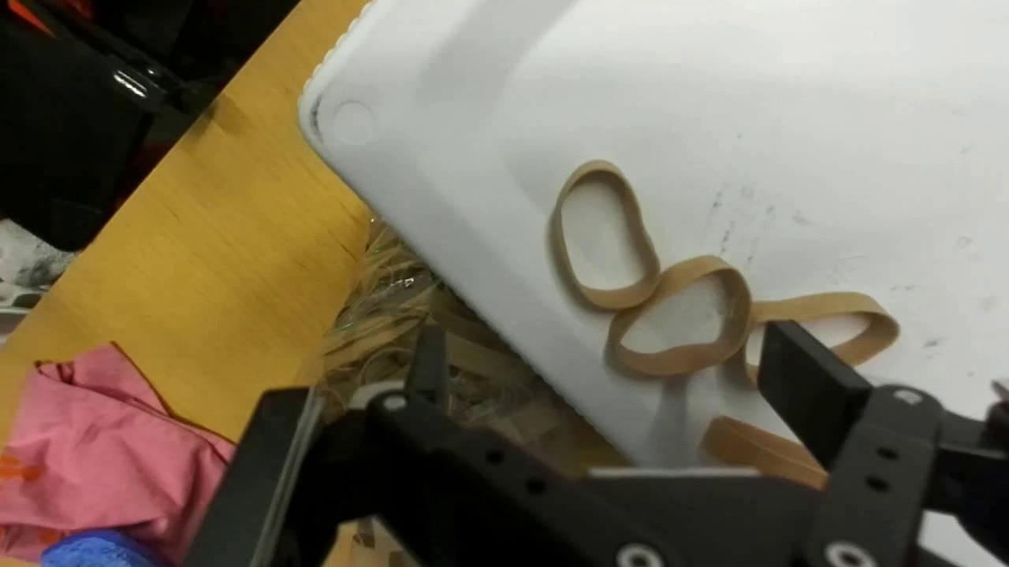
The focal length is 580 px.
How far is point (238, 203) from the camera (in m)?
0.38
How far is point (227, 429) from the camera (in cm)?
45.8
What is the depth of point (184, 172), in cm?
37.4
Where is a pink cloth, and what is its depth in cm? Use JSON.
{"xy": [106, 465], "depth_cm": 42.9}
